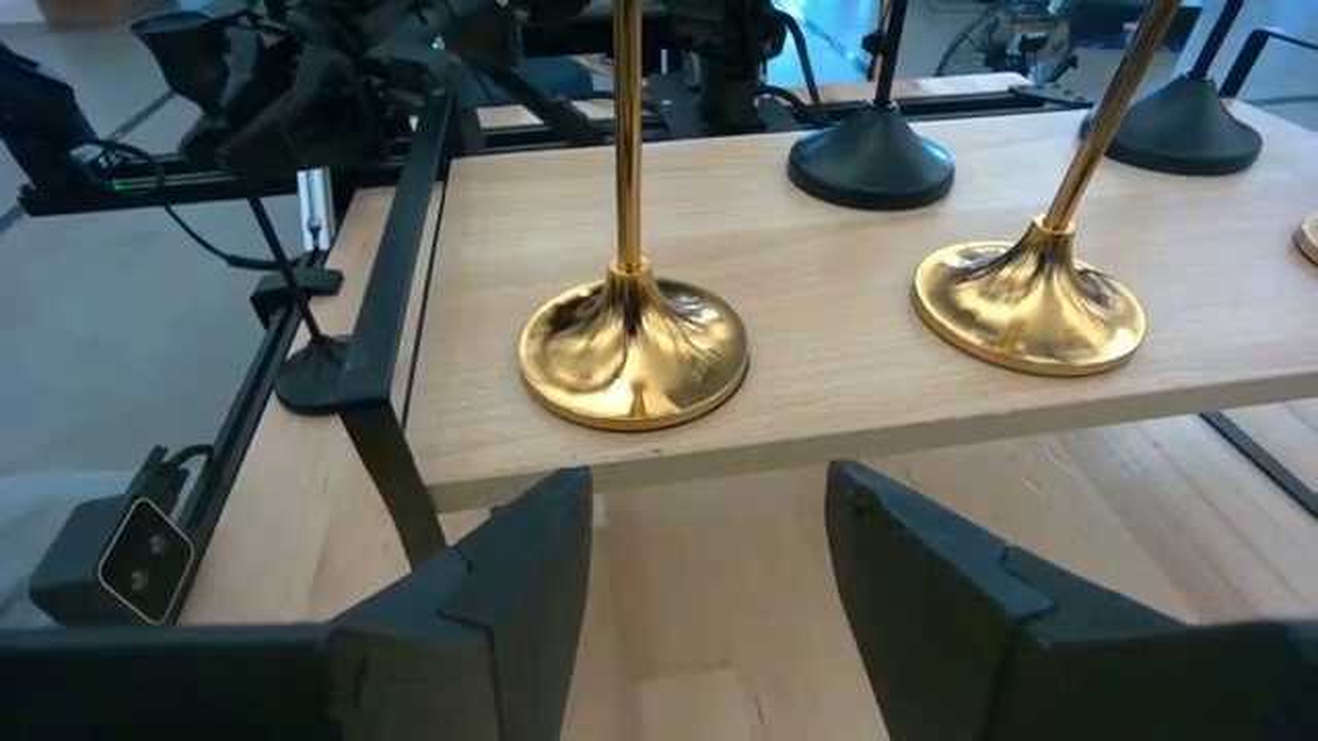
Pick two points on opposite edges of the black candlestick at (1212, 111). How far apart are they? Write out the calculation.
Actual span ≈ 4.7 cm
Endpoints: (1176, 79), (1259, 153)
Apparent span = sqrt((1259 - 1176)^2 + (153 - 79)^2) = 111 px
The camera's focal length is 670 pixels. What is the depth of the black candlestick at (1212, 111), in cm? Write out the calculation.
Distance = focal length * actual span / apparent span = 670 * 4.7 / 111 = 28.4 cm
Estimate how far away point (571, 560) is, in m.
0.083
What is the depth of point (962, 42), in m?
2.721
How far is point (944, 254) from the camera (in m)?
0.230
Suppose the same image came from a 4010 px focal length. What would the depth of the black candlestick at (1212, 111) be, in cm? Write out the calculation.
Distance = focal length * actual span / apparent span = 4010 * 4.7 / 111 = 169.8 cm
